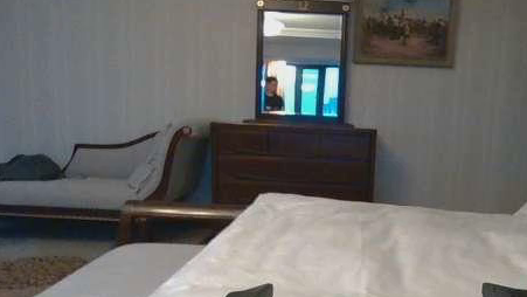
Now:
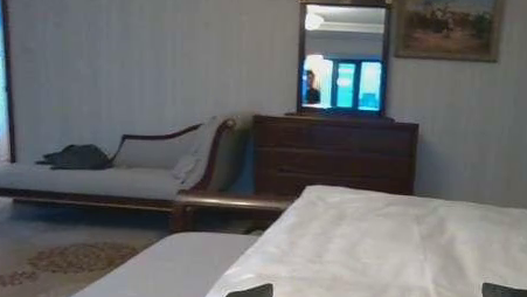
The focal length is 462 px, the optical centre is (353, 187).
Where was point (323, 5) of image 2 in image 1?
[280, 11]
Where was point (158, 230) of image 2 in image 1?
[112, 242]
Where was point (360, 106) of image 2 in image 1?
[319, 113]
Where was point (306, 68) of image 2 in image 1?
[267, 74]
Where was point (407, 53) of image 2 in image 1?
[365, 59]
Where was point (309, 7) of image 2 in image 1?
[266, 13]
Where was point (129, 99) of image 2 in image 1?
[81, 107]
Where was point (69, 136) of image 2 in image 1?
[17, 145]
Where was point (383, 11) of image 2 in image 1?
[341, 17]
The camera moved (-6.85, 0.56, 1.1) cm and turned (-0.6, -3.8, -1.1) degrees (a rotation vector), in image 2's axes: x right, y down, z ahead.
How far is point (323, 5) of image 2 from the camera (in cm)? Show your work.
Same point in image 1: (280, 11)
Lens distortion: small
With the camera's turn undone = (280, 11) rotated by (0.6, 3.8, 1.1) degrees = (314, 6)
Parallax in x = 314 - 323 = -9 px, too small to triangulate
Depth by eye ~ 350.6 cm
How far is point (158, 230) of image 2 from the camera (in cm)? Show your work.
Same point in image 1: (112, 242)
Lens distortion: small
With the camera's turn undone = (112, 242) rotated by (0.6, 3.8, 1.1) degrees = (149, 231)
Parallax in x = 149 - 158 = -9 px, too small to triangulate
Depth by eye ~ 331.7 cm
